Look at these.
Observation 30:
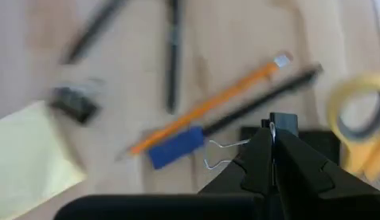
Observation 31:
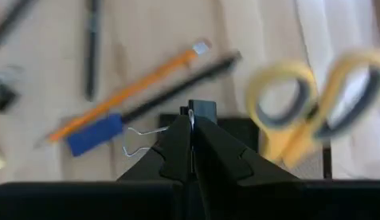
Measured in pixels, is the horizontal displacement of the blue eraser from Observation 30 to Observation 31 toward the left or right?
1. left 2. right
1
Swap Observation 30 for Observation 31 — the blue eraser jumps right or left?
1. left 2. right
1
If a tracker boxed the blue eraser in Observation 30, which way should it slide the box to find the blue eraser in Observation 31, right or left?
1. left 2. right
1
